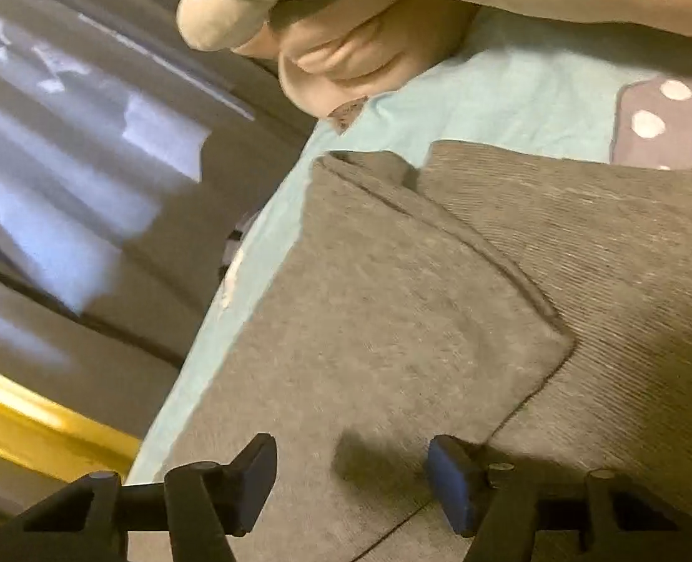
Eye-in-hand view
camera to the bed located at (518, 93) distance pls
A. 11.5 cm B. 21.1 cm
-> B
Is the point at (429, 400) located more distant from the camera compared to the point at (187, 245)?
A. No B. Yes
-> A
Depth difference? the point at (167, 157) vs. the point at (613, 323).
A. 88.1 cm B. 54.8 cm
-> A
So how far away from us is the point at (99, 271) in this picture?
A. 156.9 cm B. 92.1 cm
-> B
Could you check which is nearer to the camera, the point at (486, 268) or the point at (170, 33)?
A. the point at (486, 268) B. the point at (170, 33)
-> A
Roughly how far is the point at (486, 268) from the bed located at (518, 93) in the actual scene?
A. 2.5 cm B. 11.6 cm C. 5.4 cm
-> B
